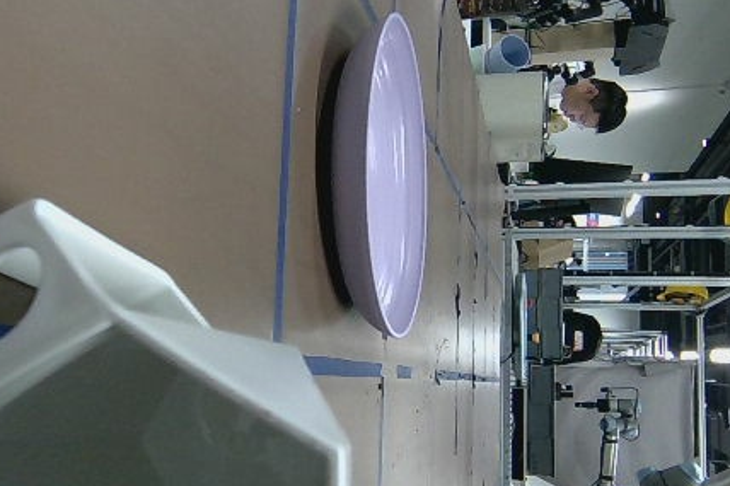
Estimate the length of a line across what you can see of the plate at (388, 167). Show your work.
Actual size ≈ 17.0 cm
Edges: (378, 24), (378, 329)
Size in the image = 329 - 24 = 305 px
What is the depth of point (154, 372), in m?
0.174
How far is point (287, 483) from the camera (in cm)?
16.3
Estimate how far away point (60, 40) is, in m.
0.198
